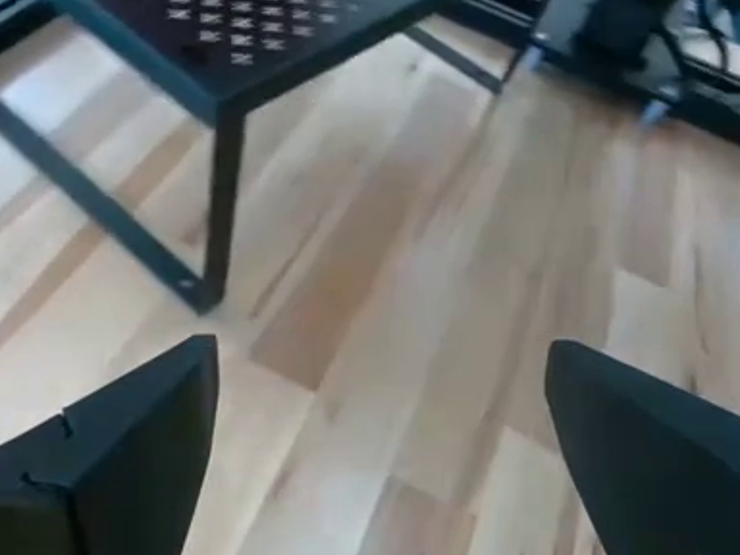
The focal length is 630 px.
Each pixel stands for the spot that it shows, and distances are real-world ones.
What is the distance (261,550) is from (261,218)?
0.179 m

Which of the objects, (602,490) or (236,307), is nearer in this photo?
(602,490)

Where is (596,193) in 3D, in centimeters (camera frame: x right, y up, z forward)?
(15.9, 5.9, 45.0)

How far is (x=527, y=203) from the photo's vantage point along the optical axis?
42.3 centimetres

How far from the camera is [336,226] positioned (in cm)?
36.6

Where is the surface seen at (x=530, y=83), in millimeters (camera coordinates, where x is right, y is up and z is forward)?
(131, 158, 517)

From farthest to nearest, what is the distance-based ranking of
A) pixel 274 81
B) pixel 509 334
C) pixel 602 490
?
pixel 509 334, pixel 274 81, pixel 602 490

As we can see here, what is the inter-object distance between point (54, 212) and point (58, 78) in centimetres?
11.5

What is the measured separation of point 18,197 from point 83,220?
0.122 ft

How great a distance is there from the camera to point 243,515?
10.04 inches

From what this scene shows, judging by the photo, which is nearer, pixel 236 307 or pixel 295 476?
pixel 295 476

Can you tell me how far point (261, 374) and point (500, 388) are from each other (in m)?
0.123

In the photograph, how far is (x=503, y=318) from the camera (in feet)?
1.171

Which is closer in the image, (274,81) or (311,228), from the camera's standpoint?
(274,81)

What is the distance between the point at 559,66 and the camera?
0.537 m

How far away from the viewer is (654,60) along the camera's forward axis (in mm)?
536

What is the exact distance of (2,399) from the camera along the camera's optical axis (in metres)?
0.255

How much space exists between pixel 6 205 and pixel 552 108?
0.395m

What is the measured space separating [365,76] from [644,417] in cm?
42.3

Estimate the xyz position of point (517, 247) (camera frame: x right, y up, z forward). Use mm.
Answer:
(91, 19, 395)

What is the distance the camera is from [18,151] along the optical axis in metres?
0.337

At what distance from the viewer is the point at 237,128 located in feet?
0.709

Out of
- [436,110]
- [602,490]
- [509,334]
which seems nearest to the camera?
[602,490]
